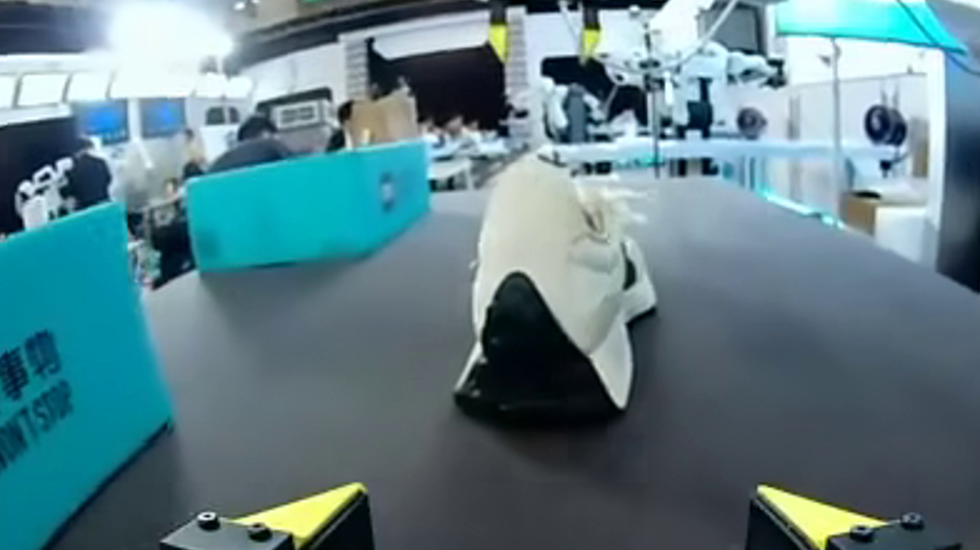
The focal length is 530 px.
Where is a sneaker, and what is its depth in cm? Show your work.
Position in the image: (563, 281)
Edges: (544, 420), (580, 191)
Size in pixels = √((580 − 544)² + (420 − 191)²) = 232 px
Physical size ≈ 11.4 cm
Distance from the camera = focal length × physical size ÷ size in pixels = 530 × 11.4 ÷ 232 = 26.0 cm
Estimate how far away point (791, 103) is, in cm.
444.6
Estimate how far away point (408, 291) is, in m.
0.506
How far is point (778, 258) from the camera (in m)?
0.540
